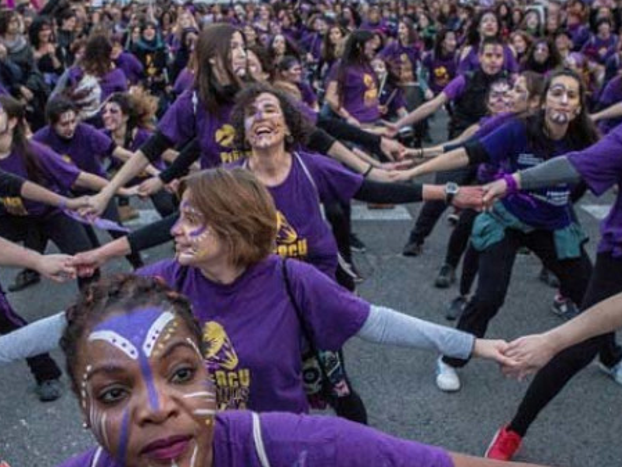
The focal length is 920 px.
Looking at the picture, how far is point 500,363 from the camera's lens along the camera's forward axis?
3.06 m

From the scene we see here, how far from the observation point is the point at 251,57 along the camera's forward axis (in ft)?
25.4

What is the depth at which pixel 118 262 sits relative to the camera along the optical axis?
8.70 meters

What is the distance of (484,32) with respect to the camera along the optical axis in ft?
39.6

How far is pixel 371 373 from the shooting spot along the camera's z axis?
5887 millimetres

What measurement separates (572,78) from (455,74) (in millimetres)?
9031

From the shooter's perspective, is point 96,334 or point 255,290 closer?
point 96,334

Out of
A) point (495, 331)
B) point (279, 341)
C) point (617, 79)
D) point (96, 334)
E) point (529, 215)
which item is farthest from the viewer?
point (617, 79)

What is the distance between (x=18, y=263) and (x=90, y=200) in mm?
1600

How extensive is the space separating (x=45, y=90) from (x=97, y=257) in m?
8.49

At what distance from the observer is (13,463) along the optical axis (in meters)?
4.71

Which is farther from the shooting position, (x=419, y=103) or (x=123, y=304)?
(x=419, y=103)

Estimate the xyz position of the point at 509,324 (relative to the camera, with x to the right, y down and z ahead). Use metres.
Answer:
(1.48, 0.68, 6.83)

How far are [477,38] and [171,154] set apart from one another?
26.4 feet

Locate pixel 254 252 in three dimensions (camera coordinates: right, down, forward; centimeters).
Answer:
(-19, 7, 309)

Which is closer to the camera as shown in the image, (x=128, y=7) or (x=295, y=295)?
(x=295, y=295)

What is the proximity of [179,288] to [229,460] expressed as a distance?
4.89ft

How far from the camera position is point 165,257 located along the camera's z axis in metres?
8.63

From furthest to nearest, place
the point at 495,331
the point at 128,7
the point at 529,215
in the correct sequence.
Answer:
the point at 128,7, the point at 495,331, the point at 529,215

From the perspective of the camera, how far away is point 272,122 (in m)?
4.41

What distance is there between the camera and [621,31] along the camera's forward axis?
20820 millimetres

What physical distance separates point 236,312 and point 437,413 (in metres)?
2.48

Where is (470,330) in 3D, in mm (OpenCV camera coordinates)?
(952, 580, 5475)
